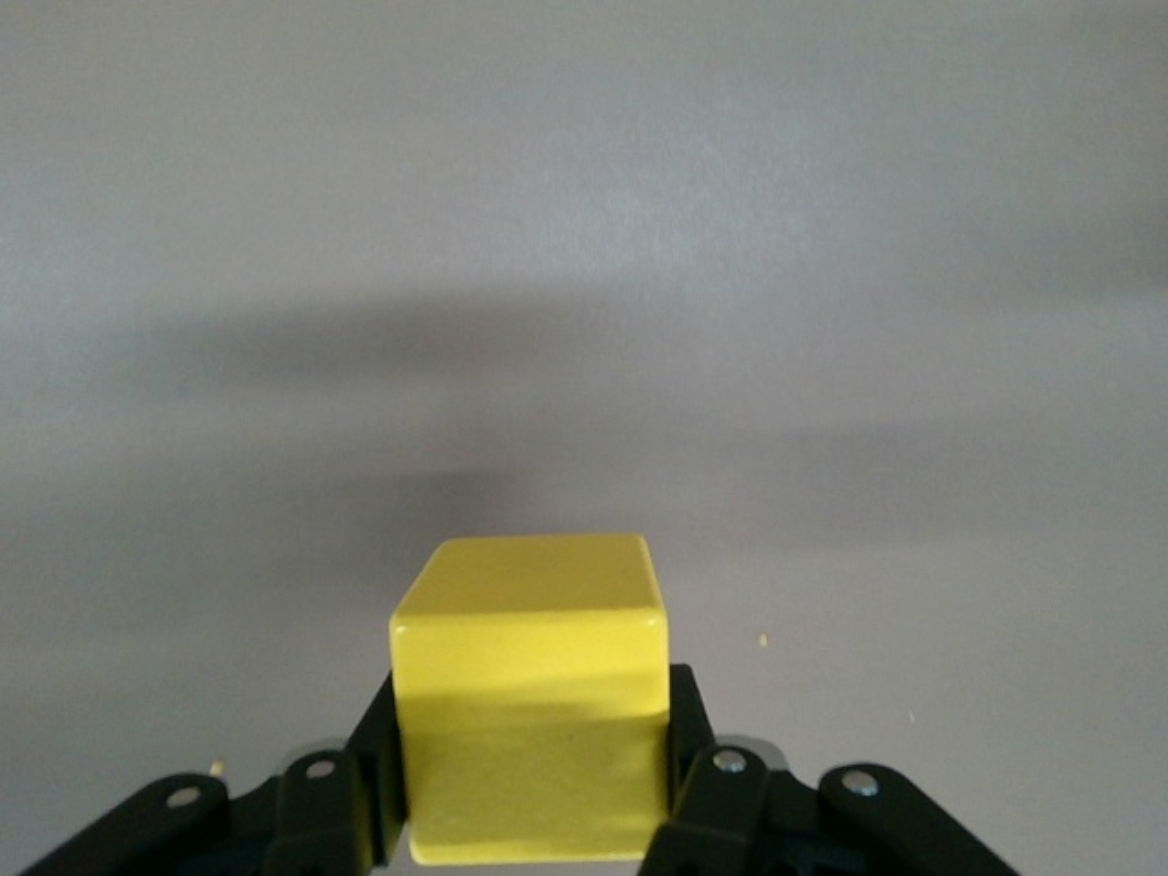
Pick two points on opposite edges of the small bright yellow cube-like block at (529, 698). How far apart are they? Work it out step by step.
True size ≈ 4.8 cm
Opposite edges: (396, 702), (668, 695)
Size in pixels = √((668 - 396)² + (702 - 695)²) = 272 px
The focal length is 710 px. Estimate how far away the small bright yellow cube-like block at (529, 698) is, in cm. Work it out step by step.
Distance from the camera = focal length × true size / size in pixels = 710 × 4.8 / 272 = 12.5 cm
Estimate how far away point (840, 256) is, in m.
0.267
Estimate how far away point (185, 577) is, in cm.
28.5
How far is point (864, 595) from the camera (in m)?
0.299
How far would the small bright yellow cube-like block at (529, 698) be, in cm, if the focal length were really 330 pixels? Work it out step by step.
Distance from the camera = focal length × true size / size in pixels = 330 × 4.8 / 272 = 5.8 cm
